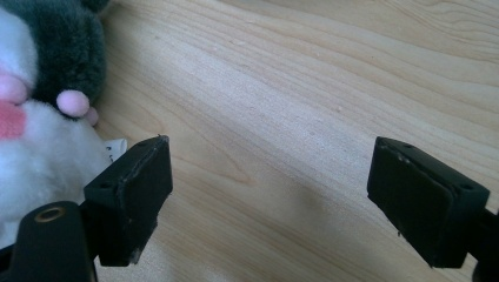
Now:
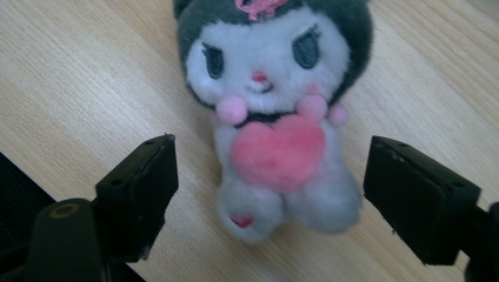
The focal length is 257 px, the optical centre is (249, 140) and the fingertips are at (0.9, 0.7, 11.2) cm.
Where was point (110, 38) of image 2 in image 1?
out of view
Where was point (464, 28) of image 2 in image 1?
[235, 24]
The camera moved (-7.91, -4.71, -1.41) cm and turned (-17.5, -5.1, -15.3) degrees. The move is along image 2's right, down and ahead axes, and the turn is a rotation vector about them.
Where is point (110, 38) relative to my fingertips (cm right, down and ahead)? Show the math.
Match in image 1: out of view, so can't triangulate
Depth ≈ 12.7 cm
Right of the camera = (x − centre x) × depth ÷ focal length = (110 − 249) × 12.7 ÷ 257 = -6.9 cm
Down from the camera = (y − centre y) × depth ÷ focal length = (38 − 140) × 12.7 ÷ 257 = -5.0 cm
From the fingertips = (right, down, depth) − fingertips = (-6.9, -5.0, 12.7) − (0.9, 0.7, 11.2) = (-7.8, -5.7, 1.5) cm
Would closing now pinch that exact spot? no
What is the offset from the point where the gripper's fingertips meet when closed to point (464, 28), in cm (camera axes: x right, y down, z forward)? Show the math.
Match in image 1: (235, 24)
Lens distortion: small
Corrected for the turn = (235, 24) rotated by (17.5, 5.1, 15.3) degrees = (308, -86)
Parallax in x = 308 − 464 = -156 px
Pixels from centre = 308 − 249 = 59 px
Depth = (focal length × move right − pixels from centre × move ahead) ÷ parallax = (257 × (-7.91) − 59 × (-1.41)) ÷ (-156) = (-2032.87 − (-83.19)) ÷ (-156) = -1949.68 ÷ (-156) = 12.5 cm
Right of the camera ≈ 10.6 cm
Down from the camera ≈ -5.5 cm
From the fingertips = (right, down, depth) − fingertips = (10.6, -5.5, 12.5) − (0.9, 0.7, 11.2) = (9.7, -6.2, 1.3) cm
Would closing now pinch that exact spot? no
